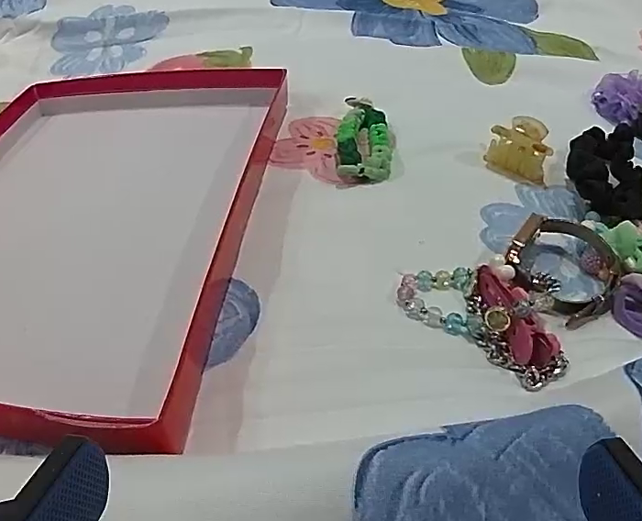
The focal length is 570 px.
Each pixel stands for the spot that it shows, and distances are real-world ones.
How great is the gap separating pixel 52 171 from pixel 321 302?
0.694ft

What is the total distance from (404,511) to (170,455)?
0.07 m

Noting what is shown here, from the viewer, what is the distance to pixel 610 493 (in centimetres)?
9.0

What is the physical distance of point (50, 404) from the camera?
21.2cm

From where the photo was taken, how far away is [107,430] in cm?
17.3

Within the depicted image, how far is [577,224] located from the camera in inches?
11.19

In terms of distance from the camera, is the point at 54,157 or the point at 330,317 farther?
the point at 54,157

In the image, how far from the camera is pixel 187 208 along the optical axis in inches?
12.17

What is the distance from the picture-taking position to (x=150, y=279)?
0.876ft

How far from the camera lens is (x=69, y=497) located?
8.9 cm

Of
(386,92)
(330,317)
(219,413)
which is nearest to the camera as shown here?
(219,413)

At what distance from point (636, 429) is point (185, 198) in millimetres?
256

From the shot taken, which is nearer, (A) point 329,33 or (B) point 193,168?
(B) point 193,168

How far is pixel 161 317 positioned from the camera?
24.8 centimetres

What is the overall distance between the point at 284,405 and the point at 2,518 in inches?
5.62

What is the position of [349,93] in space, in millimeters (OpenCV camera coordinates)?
(21, -123, 405)

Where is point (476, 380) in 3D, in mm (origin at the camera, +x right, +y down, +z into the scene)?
(64, 49, 223)

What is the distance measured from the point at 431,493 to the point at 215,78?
12.95 inches

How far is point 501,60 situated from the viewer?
0.45 meters

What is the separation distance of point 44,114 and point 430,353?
1.127 feet

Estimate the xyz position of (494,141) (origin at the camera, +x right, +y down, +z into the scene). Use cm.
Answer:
(10.9, -7.6, 34.1)

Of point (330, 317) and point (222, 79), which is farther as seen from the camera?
point (222, 79)

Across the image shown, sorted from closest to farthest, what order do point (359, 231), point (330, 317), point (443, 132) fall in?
point (330, 317) < point (359, 231) < point (443, 132)
